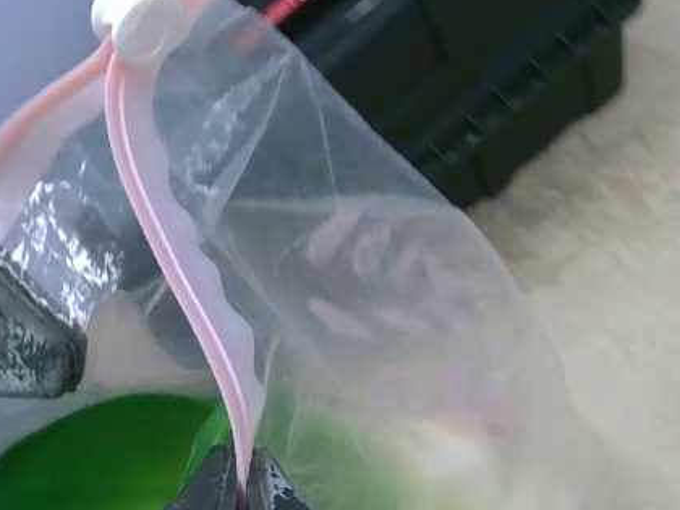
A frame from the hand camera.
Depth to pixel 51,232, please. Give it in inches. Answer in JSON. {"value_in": 6.0}
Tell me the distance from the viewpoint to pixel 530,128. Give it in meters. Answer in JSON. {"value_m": 0.544}
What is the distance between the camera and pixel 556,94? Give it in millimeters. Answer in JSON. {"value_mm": 531}
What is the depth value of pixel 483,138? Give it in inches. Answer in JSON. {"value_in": 19.1}
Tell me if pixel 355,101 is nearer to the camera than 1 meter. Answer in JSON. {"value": true}
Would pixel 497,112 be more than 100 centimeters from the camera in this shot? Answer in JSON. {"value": false}
